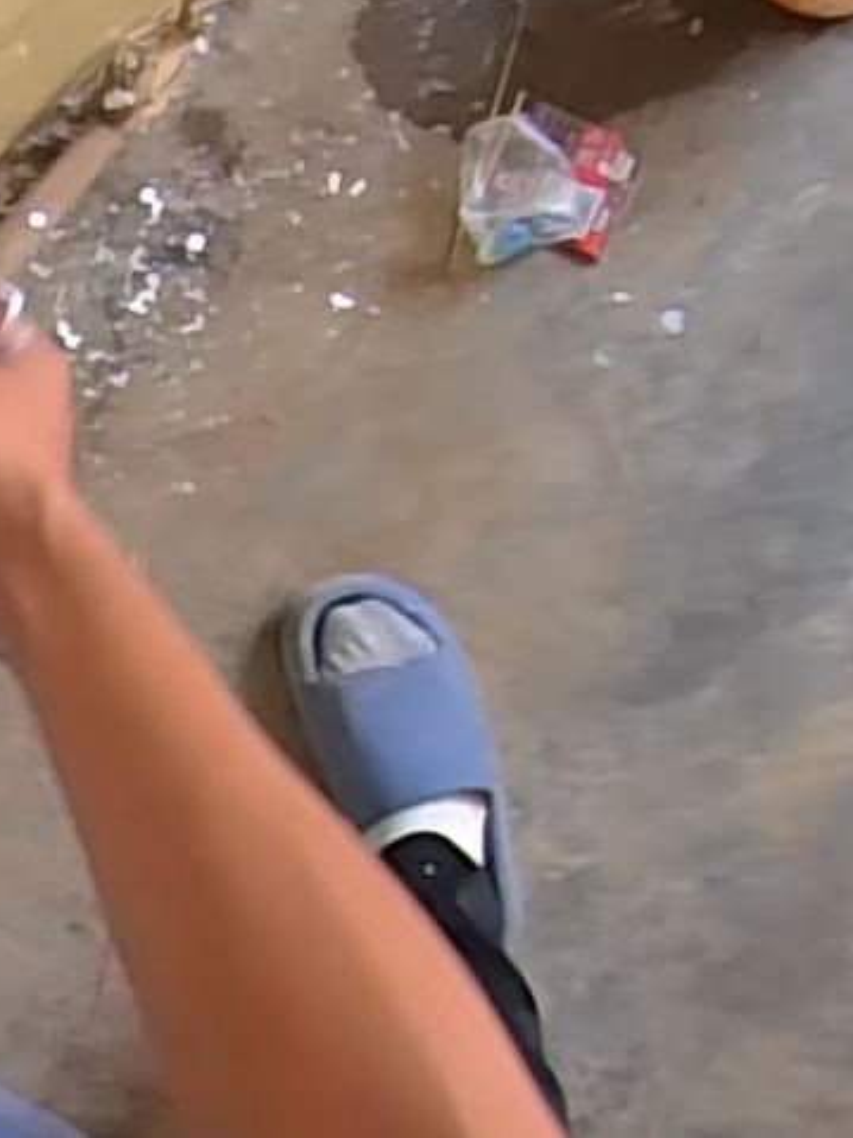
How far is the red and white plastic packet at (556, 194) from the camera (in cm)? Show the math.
Edges: (458, 182), (632, 182)
Real size ≈ 11.9 cm
Apparent size = 632 - 458 = 174 px
Focal length ≈ 1650 px
Depth = focal length · real size / apparent size = 1650 · 11.9 / 174 = 112.8 cm
